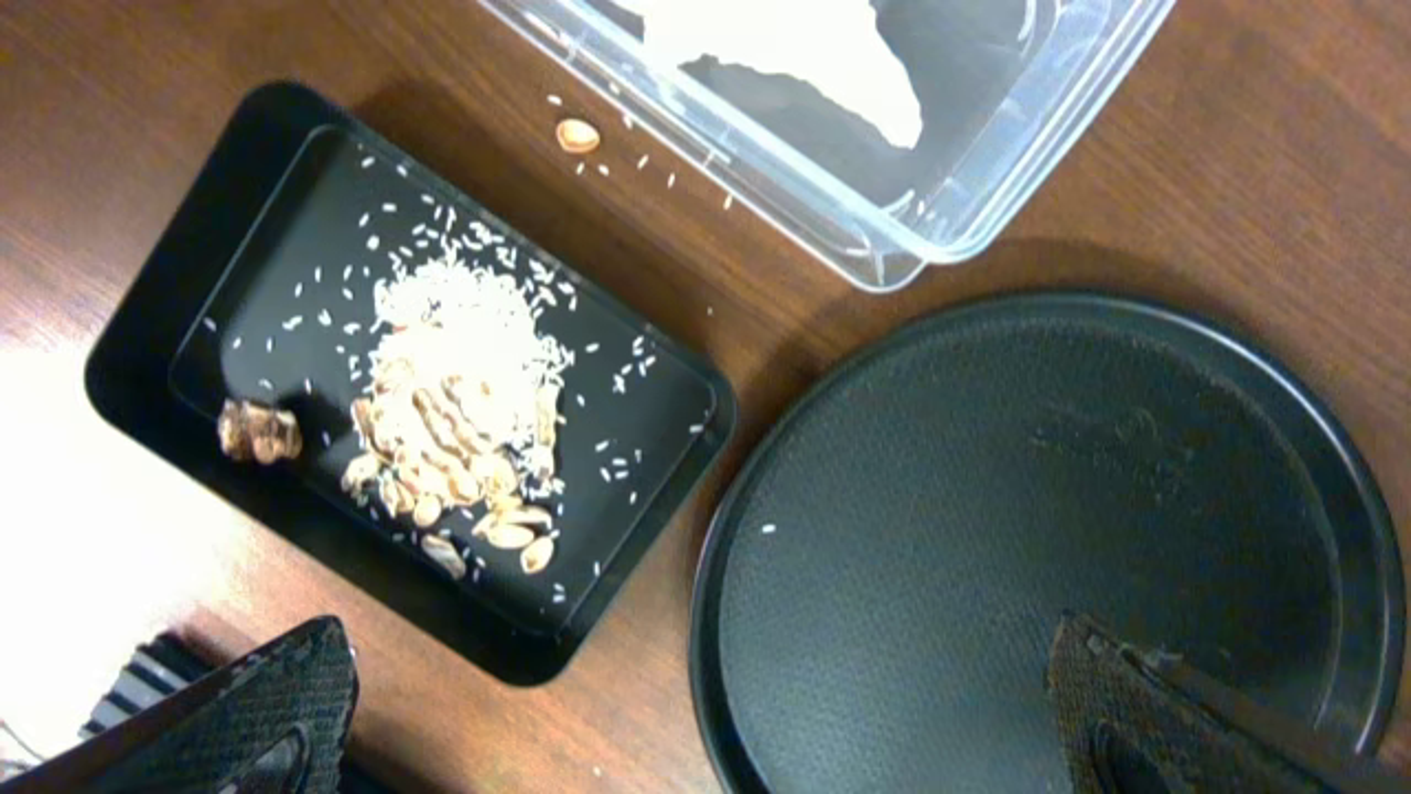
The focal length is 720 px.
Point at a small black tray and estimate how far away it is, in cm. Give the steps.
Location: (300, 173)
Opposite edges: (169, 229), (644, 545)
Size in pixels = √((644 − 169)² + (545 − 229)²) = 571 px
True size ≈ 27.3 cm
Distance from the camera = focal length × true size ÷ size in pixels = 720 × 27.3 ÷ 571 = 34.4 cm
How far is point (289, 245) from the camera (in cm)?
36.8
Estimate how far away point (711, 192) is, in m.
0.367
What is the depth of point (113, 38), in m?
0.361
